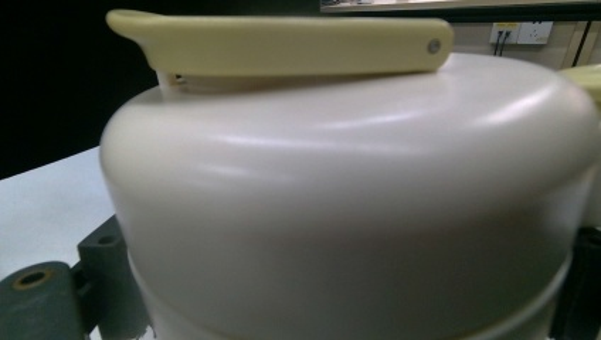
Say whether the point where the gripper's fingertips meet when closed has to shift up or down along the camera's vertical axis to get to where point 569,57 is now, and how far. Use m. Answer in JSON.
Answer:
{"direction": "up", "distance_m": 0.381}

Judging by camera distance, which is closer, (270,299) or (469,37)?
(270,299)

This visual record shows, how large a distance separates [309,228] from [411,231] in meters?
0.015

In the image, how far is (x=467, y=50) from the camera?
117.3cm

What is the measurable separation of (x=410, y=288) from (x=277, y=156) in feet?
0.096

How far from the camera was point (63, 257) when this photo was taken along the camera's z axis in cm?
22.8

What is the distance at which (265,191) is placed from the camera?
4.6 cm

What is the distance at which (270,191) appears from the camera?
0.046 m

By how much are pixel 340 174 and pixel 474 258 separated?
25 mm

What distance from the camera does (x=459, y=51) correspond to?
1188mm

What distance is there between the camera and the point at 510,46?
1.082 m

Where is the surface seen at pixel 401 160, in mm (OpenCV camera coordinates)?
(15, -1, 47)

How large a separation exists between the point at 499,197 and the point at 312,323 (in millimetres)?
35

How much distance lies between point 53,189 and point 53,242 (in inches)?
4.00

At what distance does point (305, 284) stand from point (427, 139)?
0.096 ft

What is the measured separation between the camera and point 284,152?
4.9cm

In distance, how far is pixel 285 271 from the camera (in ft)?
0.154

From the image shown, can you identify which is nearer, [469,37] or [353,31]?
[353,31]

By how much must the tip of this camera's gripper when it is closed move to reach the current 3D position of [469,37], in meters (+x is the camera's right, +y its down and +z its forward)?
(0.627, -0.502, 1.034)

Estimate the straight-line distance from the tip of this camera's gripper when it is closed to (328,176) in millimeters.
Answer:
67

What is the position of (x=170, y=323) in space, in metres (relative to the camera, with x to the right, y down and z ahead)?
(-0.026, 0.032, 0.063)

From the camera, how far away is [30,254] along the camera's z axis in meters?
0.233

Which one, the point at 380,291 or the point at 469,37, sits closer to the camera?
the point at 380,291

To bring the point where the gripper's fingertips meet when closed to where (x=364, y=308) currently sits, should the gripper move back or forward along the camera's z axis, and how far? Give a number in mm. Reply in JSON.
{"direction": "back", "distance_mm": 64}

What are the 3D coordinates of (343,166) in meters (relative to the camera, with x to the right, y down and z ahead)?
(0.007, 0.000, 0.047)
